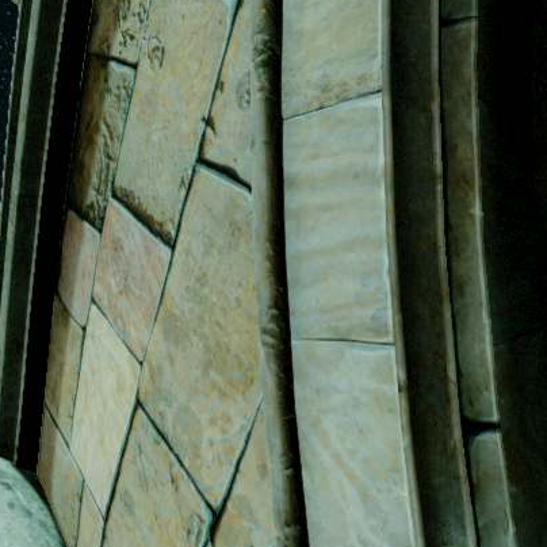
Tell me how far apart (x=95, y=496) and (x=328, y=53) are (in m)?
2.25

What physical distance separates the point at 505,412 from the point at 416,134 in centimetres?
66

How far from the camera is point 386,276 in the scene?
973 millimetres

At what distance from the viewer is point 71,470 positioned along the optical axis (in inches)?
93.6

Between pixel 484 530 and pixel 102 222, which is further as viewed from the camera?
pixel 102 222

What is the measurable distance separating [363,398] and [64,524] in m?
2.28

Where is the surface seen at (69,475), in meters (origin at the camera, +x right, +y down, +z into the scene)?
(-1.12, 1.11, 2.39)

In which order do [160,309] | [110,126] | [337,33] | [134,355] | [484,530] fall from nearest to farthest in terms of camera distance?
[484,530]
[337,33]
[160,309]
[134,355]
[110,126]

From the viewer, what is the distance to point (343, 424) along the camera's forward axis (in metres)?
1.05

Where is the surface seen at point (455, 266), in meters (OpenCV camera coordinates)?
(0.41, -0.02, 0.98)

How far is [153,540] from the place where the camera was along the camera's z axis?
183 cm

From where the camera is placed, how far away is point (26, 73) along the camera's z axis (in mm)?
2325

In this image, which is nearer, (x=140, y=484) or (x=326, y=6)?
(x=326, y=6)

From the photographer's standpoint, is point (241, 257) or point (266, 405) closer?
point (266, 405)

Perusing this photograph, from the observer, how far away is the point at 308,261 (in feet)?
3.68

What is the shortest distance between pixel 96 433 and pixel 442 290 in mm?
1906

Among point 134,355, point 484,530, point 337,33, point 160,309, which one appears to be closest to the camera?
point 484,530

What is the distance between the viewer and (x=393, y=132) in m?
0.96

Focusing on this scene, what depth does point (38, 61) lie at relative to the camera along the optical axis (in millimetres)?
2271

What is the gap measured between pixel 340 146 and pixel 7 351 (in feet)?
8.03

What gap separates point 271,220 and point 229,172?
0.44 meters

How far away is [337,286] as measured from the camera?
1.06m

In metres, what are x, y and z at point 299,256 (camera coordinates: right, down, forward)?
(0.07, -0.05, 1.14)
